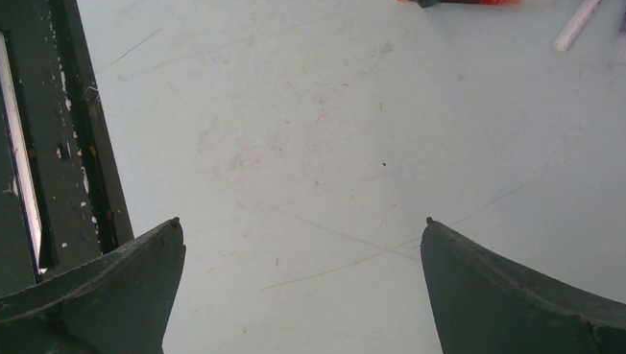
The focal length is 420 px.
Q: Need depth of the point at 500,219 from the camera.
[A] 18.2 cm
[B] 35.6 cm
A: [B] 35.6 cm
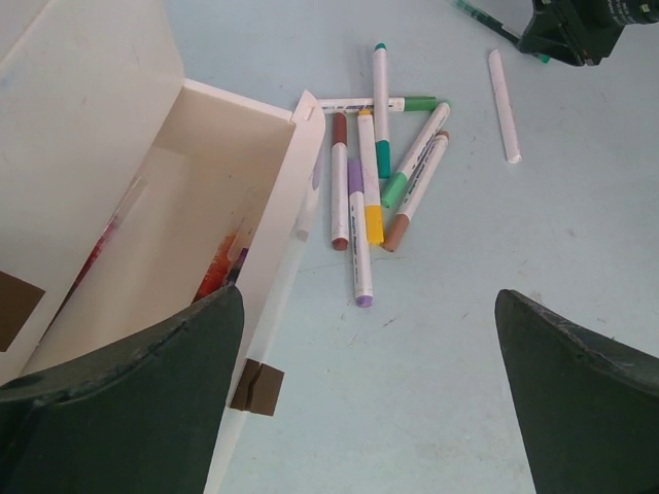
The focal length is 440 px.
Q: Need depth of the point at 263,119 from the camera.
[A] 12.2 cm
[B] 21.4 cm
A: [B] 21.4 cm
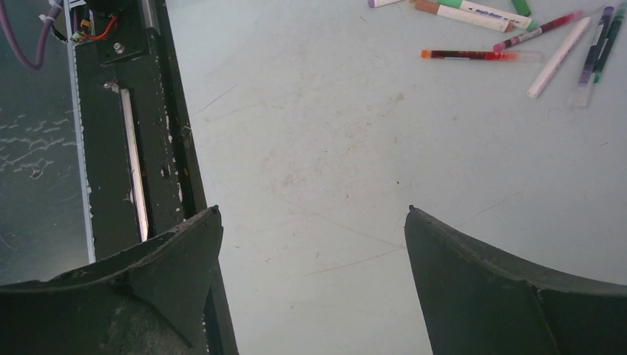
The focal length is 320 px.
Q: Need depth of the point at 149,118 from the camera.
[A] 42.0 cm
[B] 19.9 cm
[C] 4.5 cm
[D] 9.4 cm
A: [A] 42.0 cm
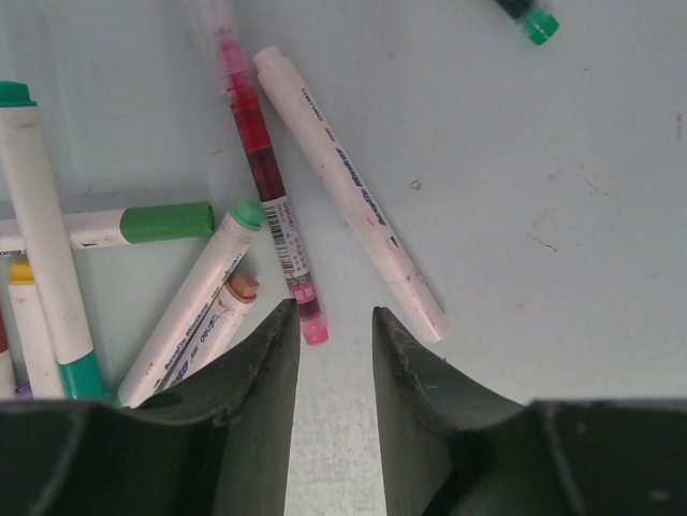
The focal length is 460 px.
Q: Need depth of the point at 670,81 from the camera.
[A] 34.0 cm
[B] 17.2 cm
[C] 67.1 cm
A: [B] 17.2 cm
